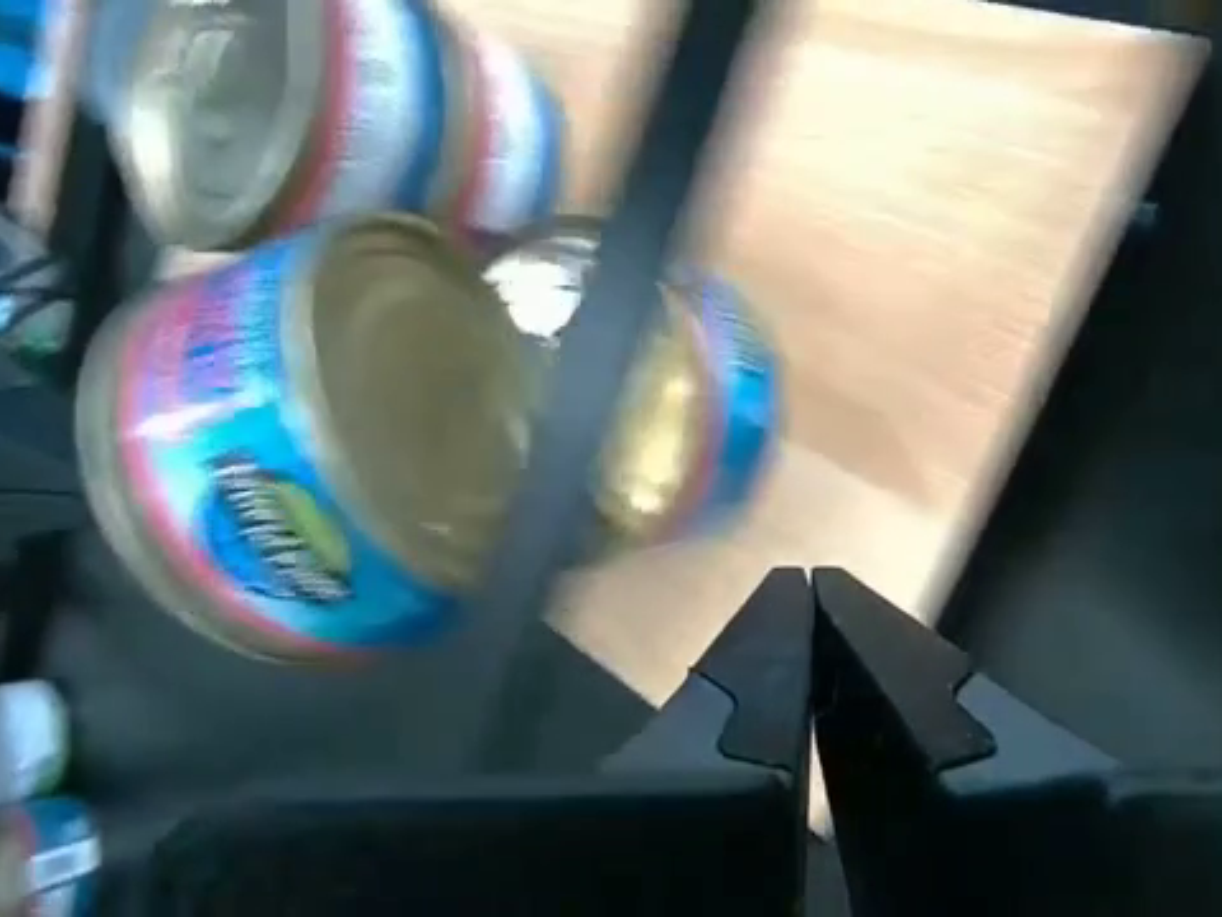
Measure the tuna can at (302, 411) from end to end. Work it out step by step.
Actual span ≈ 7.3 cm
Edge pixels: (240, 261), (401, 646)
Span in pixels = sqrt((401 - 240)^2 + (646 - 261)^2) = 417 px
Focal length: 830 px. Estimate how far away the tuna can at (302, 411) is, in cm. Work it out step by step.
Distance = focal length * actual span / span in pixels = 830 * 7.3 / 417 = 14.5 cm
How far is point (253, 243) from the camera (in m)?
0.20
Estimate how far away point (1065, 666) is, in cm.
21.5
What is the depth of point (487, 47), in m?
0.25
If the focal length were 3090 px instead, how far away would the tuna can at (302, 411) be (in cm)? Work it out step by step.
Distance = focal length * actual span / span in pixels = 3090 * 7.3 / 417 = 54.1 cm
